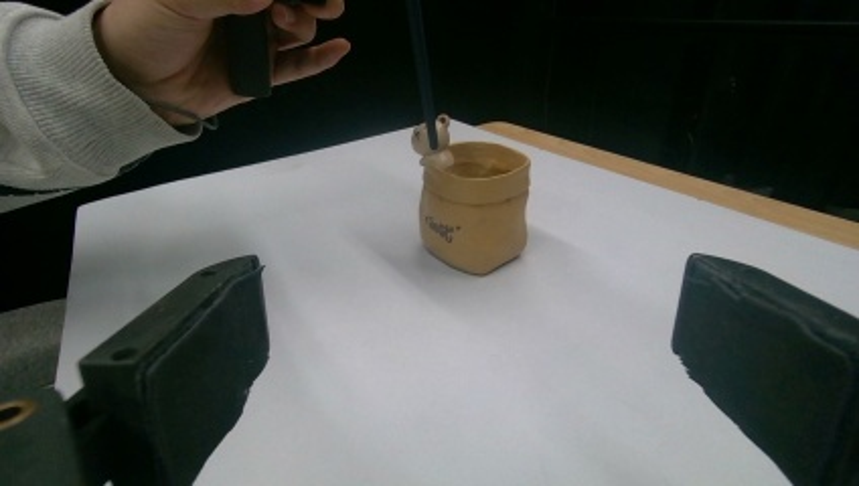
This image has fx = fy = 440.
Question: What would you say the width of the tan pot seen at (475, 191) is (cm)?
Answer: Around 7.6 cm

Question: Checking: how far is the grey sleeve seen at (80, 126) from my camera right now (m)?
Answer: Around 0.253 m

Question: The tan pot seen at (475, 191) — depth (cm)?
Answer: Around 28.9 cm

